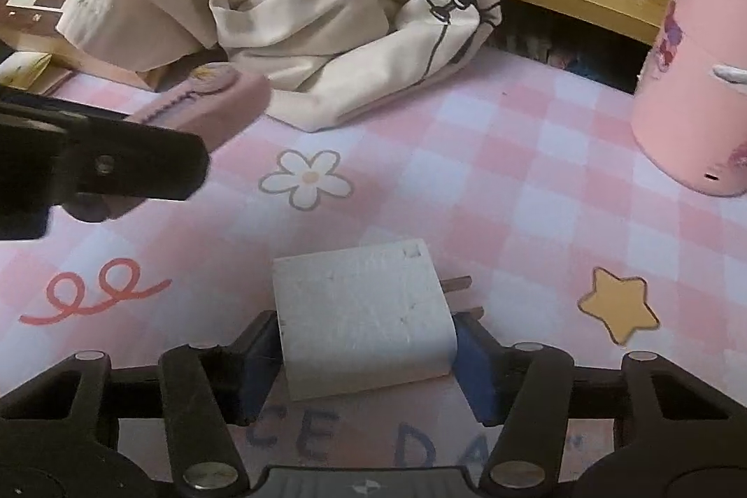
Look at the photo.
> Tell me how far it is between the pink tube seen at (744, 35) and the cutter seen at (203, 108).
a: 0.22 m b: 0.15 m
a: 0.22 m
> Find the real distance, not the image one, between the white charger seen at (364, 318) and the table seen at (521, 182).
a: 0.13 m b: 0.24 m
a: 0.13 m
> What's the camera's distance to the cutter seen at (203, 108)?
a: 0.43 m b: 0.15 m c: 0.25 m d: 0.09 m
b: 0.15 m
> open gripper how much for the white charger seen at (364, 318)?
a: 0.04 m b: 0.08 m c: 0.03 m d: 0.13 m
a: 0.04 m
